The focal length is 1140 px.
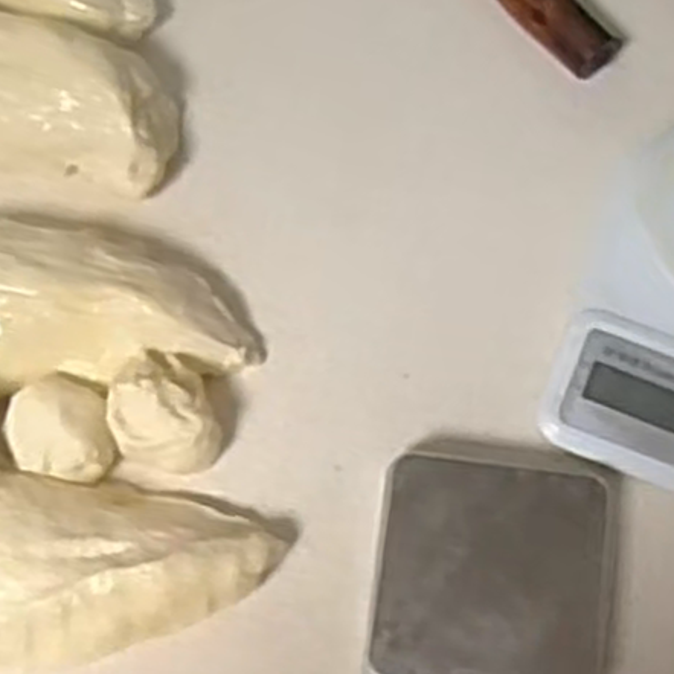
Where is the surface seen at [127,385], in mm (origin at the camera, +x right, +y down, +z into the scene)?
(-96, 22, 537)

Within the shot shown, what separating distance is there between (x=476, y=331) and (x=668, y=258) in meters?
0.104

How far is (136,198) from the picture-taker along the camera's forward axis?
0.588m

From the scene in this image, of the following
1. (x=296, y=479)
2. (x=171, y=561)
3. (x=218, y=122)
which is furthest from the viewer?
(x=218, y=122)

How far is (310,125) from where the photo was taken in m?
0.627

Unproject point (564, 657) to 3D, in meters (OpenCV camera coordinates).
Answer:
(0.101, 0.141, 0.505)

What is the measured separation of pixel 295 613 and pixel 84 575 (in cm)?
10.0

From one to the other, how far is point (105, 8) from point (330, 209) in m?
0.163

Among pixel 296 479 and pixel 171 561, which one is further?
pixel 296 479

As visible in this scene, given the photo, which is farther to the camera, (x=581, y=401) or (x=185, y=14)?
(x=185, y=14)

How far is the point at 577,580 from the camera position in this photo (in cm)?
51.7

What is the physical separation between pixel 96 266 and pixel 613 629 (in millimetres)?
297

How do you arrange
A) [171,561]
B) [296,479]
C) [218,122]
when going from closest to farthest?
[171,561] → [296,479] → [218,122]

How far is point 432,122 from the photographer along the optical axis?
24.73 inches

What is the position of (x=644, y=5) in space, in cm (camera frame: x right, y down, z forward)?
(17.3, -18.7, 62.4)

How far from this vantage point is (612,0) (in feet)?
2.056

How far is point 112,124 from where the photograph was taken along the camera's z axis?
58.1 centimetres

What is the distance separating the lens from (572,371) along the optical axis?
1.807 ft

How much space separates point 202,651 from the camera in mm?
544

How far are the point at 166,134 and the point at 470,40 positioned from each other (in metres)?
0.179

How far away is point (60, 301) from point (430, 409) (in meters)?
0.186

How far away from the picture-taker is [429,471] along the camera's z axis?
53.1 cm

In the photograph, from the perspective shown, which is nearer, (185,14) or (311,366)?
(311,366)
